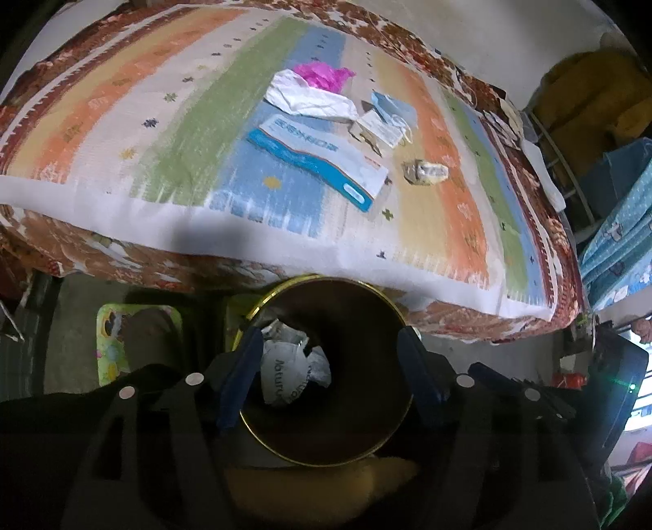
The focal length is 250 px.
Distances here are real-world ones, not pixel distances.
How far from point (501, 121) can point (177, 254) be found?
51.77 inches

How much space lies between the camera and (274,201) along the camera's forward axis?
0.251 metres

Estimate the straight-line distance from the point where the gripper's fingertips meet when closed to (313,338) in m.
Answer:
0.411

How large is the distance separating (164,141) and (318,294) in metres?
0.297

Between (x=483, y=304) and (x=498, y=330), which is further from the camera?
(x=498, y=330)

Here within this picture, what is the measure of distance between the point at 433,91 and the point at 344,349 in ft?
2.763

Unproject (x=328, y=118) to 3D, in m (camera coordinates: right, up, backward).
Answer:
(-0.002, 0.231, -0.335)

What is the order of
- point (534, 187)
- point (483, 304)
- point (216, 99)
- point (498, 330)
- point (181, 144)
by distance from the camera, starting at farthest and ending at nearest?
point (534, 187) → point (498, 330) → point (483, 304) → point (216, 99) → point (181, 144)

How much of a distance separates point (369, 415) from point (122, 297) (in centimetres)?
75.4

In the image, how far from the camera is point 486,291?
378 millimetres

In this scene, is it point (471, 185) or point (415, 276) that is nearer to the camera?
point (415, 276)

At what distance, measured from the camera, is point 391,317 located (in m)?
0.344

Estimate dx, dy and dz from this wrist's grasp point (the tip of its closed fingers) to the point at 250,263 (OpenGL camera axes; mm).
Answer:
(-88, 42, -140)

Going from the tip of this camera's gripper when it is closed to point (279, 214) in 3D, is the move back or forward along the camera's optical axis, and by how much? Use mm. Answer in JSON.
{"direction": "forward", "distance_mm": 120}

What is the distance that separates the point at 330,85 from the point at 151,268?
39.6 centimetres

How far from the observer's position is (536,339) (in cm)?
147.4

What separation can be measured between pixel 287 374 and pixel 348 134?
420 millimetres

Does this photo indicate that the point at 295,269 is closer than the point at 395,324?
Yes

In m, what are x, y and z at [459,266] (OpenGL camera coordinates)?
(0.197, 0.004, -0.347)

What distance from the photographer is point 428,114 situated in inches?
20.45

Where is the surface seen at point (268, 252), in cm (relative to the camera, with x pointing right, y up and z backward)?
(-6.6, 1.9, -26.2)

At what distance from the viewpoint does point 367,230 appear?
0.289m

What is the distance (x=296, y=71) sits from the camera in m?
0.302

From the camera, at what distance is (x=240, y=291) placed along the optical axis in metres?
0.354

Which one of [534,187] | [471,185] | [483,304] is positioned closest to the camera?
[483,304]

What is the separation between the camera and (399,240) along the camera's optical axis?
30.5 cm

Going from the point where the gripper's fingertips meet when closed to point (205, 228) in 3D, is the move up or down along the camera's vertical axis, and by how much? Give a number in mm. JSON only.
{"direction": "up", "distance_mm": 76}
